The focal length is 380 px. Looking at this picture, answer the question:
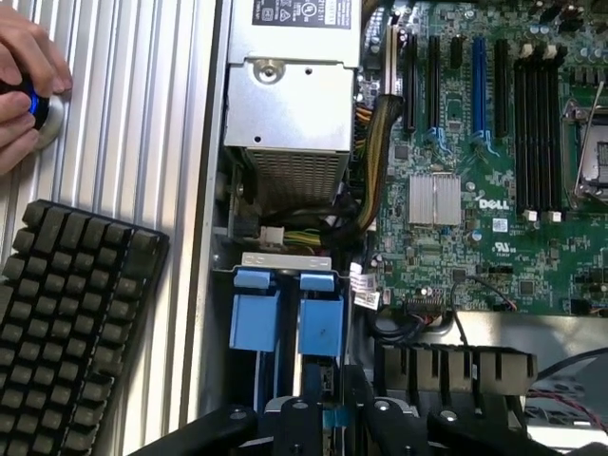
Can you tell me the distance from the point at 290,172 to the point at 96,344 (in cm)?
22.5

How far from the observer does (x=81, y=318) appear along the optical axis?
30.2cm

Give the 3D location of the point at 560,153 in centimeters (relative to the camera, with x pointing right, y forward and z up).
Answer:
(22.5, 32.3, 6.9)

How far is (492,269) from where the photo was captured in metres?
0.314

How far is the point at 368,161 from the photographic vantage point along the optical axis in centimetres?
25.2

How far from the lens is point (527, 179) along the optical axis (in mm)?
324

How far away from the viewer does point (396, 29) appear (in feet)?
1.093

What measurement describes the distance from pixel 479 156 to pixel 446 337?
0.528ft

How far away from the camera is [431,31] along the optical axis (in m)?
0.342

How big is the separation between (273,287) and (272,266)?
0.013 meters

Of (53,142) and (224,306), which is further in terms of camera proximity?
(53,142)

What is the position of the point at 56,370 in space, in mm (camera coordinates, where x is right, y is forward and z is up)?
(-200, 299, -111)

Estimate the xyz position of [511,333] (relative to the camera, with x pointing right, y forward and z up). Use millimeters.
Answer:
(181, 322, -88)

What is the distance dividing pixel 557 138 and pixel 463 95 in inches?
3.50

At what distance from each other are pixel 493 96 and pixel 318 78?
0.743 feet

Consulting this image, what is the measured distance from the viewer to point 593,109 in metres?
0.293

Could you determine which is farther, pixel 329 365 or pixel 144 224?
pixel 144 224

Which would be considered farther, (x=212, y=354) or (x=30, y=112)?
(x=30, y=112)

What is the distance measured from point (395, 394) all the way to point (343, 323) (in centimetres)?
9.1

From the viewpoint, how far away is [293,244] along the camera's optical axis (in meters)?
0.248

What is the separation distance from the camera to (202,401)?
0.170m

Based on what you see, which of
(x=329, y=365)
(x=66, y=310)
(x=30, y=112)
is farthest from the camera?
(x=30, y=112)

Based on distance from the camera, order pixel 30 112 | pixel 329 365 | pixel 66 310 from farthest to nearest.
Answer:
pixel 30 112
pixel 66 310
pixel 329 365
